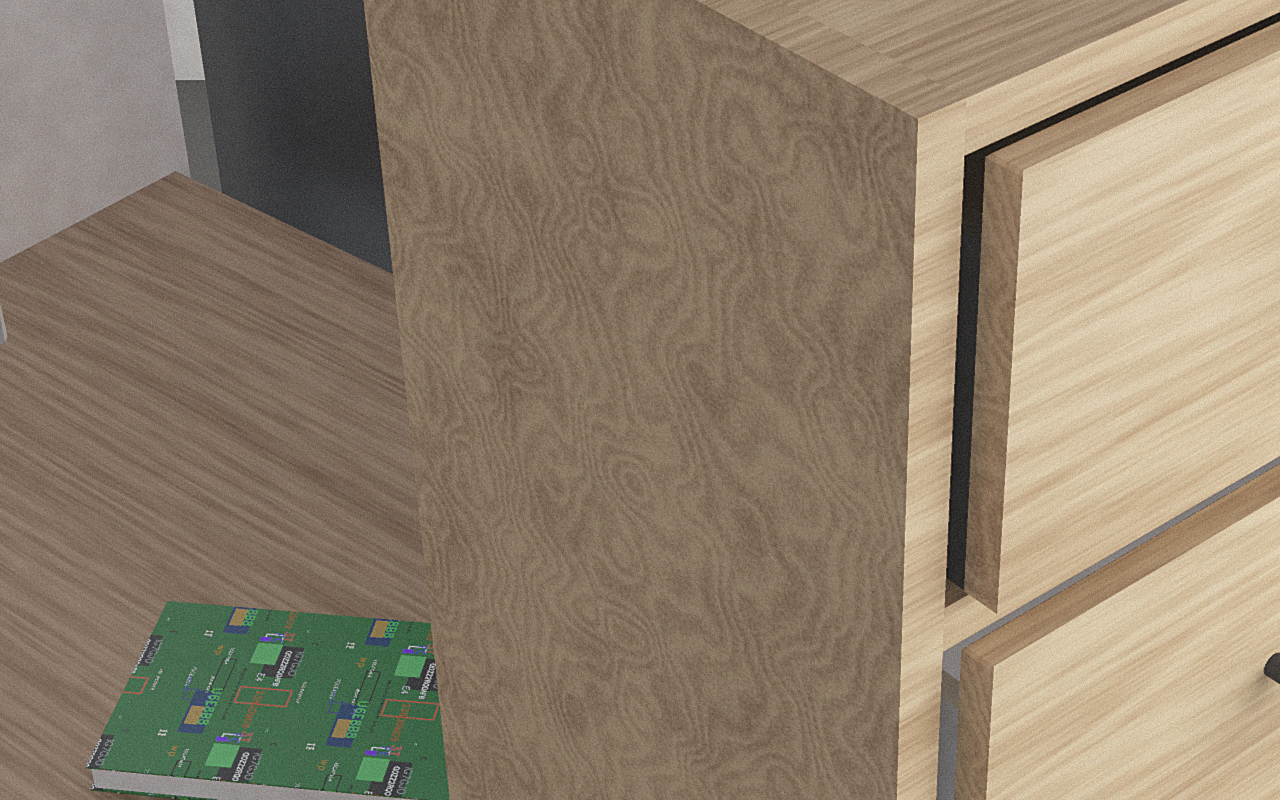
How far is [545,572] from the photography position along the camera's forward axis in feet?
2.616

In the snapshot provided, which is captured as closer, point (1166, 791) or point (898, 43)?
point (898, 43)

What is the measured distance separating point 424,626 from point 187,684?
12.5 cm

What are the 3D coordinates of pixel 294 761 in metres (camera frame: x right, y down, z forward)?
(-0.170, 0.178, 1.257)

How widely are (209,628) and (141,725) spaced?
0.078 meters

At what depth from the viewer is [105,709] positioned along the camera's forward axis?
131.9 centimetres

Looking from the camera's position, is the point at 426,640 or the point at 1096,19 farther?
the point at 426,640

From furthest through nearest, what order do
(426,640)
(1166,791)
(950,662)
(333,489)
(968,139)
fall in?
(333,489)
(426,640)
(950,662)
(1166,791)
(968,139)

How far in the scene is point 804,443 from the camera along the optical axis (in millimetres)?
648

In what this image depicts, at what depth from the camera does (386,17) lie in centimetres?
74.1

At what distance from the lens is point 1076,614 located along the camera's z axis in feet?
2.215

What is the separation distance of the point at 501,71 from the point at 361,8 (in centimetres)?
95.5

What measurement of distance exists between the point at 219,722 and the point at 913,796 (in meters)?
0.665

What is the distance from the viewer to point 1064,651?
67.6cm

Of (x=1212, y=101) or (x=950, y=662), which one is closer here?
(x=1212, y=101)

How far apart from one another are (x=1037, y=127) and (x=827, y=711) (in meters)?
0.248

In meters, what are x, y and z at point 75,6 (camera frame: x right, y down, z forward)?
(-0.365, -0.254, 1.651)

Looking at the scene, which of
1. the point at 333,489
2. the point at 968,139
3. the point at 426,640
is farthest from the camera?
the point at 333,489

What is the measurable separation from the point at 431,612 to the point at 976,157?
0.794 feet

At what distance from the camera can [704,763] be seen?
2.495 ft

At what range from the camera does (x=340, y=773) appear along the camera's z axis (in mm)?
1249

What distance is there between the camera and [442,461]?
0.827 metres

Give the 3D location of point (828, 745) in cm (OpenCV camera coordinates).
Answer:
(5.1, 9.4, 69.7)
